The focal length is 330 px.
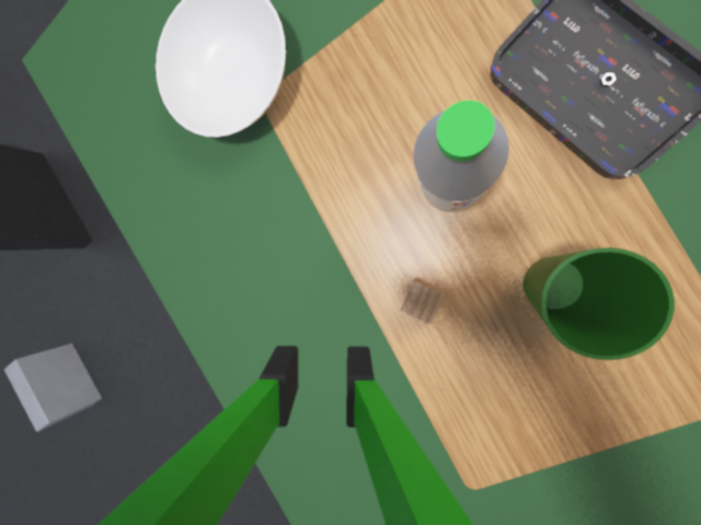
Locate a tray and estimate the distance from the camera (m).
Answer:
(572, 71), 0.312 m

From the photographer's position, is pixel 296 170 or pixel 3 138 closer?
pixel 296 170

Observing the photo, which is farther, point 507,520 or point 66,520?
point 66,520

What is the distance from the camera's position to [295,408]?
0.416 m

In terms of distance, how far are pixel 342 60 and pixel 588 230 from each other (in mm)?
313

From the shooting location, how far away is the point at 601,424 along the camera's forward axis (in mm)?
328

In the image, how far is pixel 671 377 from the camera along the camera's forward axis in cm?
31.1

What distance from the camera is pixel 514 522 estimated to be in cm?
35.7

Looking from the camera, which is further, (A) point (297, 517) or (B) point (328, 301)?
(A) point (297, 517)

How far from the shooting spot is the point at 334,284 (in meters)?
0.392

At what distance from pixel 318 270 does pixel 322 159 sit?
5.14 inches

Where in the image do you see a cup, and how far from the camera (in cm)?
(601, 301), 28.8 cm

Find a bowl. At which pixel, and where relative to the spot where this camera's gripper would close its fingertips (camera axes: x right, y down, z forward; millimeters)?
(220, 63), offset (-148, -286, 272)

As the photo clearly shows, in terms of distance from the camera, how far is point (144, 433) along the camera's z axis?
1361 mm

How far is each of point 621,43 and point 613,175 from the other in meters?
0.121

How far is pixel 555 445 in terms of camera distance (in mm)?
341

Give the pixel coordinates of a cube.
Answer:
[423, 301]

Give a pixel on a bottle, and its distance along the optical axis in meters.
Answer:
[460,144], 0.182 meters

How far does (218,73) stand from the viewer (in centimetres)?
40.7

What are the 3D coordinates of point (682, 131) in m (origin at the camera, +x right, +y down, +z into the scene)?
(0.284, -0.112, 0.284)

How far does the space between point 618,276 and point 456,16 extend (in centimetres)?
29.1

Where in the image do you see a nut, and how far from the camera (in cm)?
(607, 76), 30.2 cm

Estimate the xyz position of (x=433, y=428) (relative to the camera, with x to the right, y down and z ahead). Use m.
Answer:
(0.093, 0.186, 0.373)
